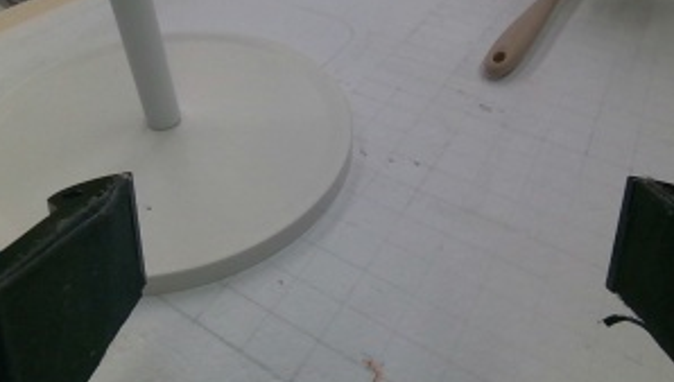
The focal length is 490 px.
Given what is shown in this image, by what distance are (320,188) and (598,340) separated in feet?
0.446

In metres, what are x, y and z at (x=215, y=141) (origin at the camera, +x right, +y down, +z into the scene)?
(-0.066, -0.027, 0.265)

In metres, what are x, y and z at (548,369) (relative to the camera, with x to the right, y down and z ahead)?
(0.081, 0.069, 0.194)

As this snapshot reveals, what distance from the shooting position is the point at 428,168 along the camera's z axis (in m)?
0.275

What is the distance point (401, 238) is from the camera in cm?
23.7

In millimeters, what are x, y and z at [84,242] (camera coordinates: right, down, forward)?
(-38, 8, 73)

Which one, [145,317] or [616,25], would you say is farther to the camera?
[616,25]

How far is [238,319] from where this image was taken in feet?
0.663

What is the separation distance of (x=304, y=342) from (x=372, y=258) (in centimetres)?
5.2

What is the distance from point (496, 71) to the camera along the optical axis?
33.9cm

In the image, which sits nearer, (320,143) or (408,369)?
(408,369)

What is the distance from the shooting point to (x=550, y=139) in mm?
299

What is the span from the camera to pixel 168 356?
0.622 feet

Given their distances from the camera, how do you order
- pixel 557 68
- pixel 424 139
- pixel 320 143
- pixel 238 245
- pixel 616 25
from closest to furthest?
1. pixel 238 245
2. pixel 320 143
3. pixel 424 139
4. pixel 557 68
5. pixel 616 25

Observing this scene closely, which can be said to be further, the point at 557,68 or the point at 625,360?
the point at 557,68

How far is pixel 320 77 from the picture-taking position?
312 mm

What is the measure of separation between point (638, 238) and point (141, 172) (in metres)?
0.218

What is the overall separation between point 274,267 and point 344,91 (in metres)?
0.150

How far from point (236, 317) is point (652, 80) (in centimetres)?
33.7

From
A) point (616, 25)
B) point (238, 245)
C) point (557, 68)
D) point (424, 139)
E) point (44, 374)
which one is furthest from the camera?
point (616, 25)

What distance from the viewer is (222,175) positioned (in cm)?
24.7

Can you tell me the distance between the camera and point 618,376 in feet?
0.635

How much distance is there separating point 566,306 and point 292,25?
289 mm
